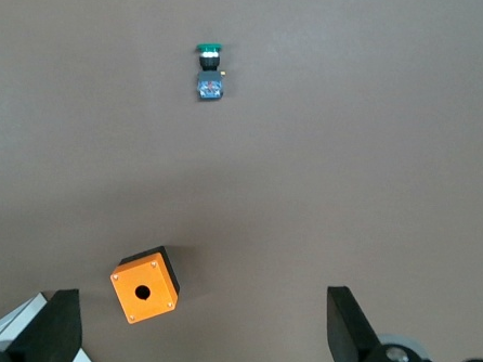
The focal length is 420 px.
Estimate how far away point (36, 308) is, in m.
0.630
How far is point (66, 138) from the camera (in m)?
0.641
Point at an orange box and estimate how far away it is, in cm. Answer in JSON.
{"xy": [144, 281], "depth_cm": 60.1}
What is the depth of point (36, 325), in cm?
12.6
